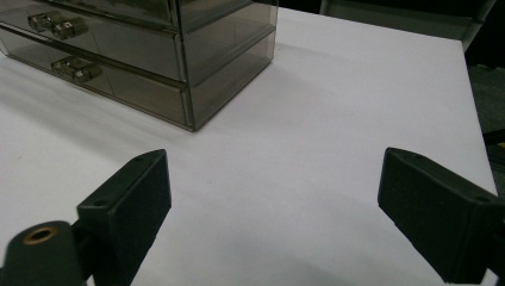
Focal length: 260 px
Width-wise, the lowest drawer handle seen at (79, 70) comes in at 1.7 centimetres.
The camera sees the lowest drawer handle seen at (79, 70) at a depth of 19.8 centimetres.
